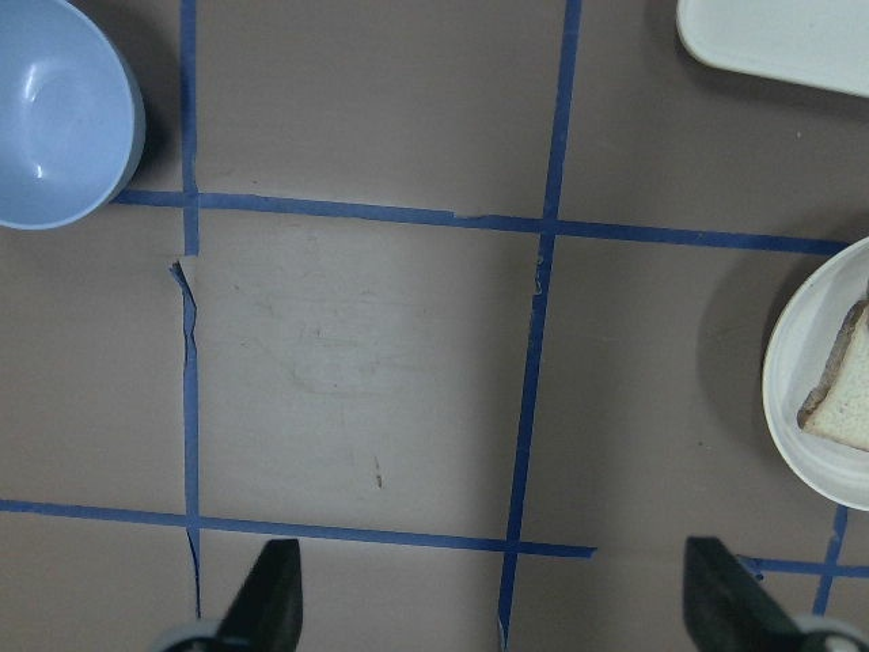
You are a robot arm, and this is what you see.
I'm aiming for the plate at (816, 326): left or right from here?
To bring the tool in line with the plate at (816, 326), nudge it right.
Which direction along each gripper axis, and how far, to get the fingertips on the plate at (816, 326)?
The hand-frame displacement from the fingertips to the plate at (816, 326) is 9.6 in right, 1.1 in up and 10.8 in forward.
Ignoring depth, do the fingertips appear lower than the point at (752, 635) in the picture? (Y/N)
N.
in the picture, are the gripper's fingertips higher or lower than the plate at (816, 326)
The gripper's fingertips are lower in the picture.
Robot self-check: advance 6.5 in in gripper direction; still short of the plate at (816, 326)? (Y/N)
Y
